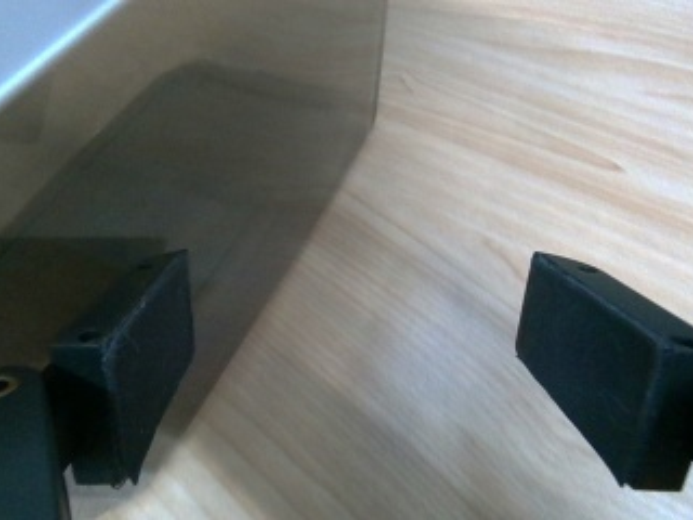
depth reading for pixel [373, 319] (mm)	159
depth separation pixel [432, 430] to pixel [561, 76] (mm)	79
est. distance pixel [557, 445] to pixel [432, 430] (mm)	34
depth to pixel [568, 33] (mm)	234
pixel [557, 445] depth estimate (mm)	135
depth at pixel [280, 356] (mm)	154
